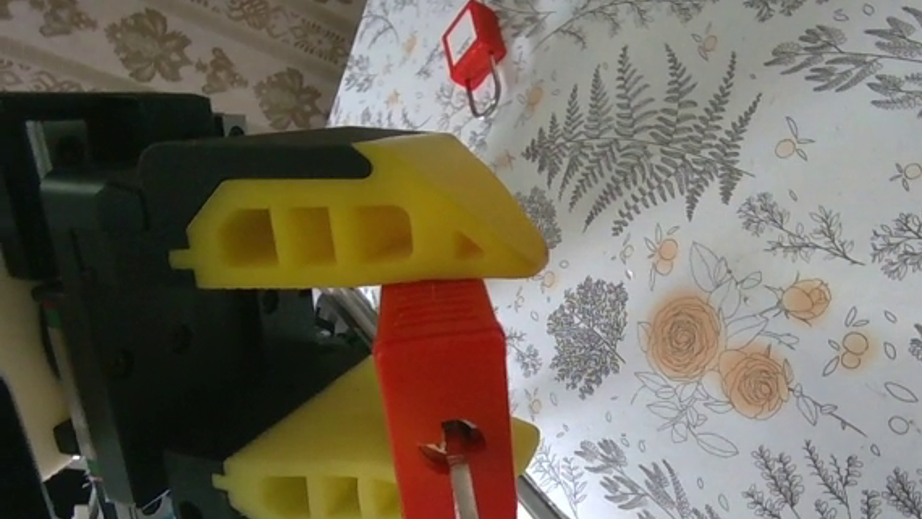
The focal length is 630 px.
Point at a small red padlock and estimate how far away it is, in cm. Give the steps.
Position in the image: (473, 41)
Edges: (449, 64), (506, 51)
Size in the image = sqrt((506 - 449)^2 + (64 - 51)^2) = 58 px
Actual size ≈ 4.1 cm
Depth = focal length * actual size / size in the image = 630 * 4.1 / 58 = 44.5 cm
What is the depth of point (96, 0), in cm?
56.8
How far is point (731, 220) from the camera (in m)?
0.276
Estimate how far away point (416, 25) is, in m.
0.528
